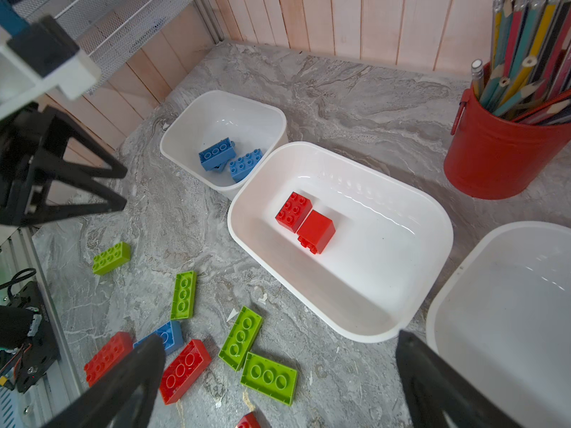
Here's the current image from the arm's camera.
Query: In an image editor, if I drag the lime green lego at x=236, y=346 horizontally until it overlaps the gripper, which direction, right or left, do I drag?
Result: right
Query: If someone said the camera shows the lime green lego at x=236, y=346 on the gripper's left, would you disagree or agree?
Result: agree
